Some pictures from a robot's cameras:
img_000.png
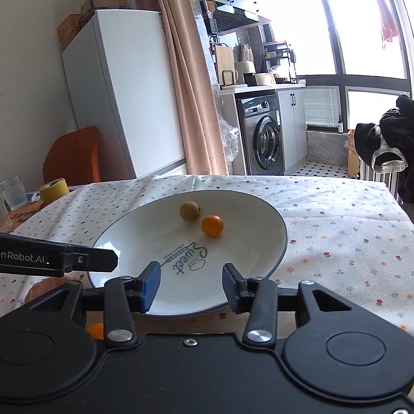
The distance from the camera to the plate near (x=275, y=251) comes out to 20 cm.
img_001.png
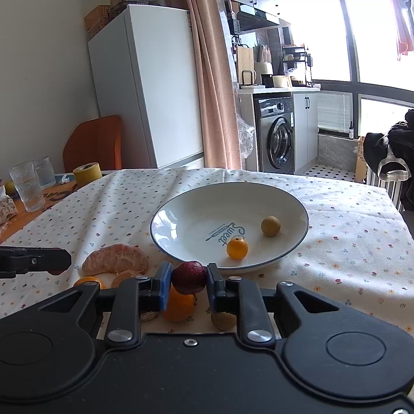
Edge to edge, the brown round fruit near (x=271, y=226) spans 3 cm.
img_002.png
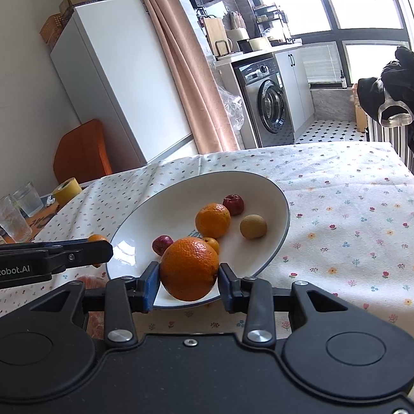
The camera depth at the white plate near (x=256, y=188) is 27 cm.
